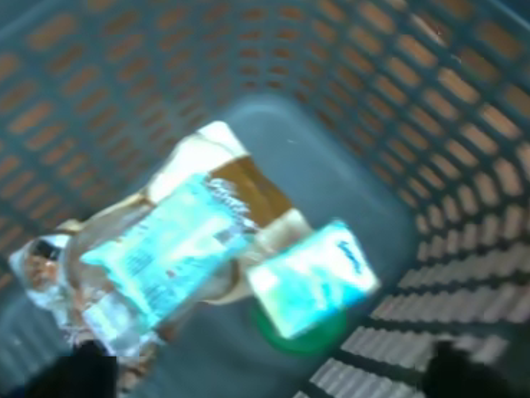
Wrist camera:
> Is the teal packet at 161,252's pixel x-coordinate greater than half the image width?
No.
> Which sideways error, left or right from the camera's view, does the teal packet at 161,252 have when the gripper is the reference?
Left.
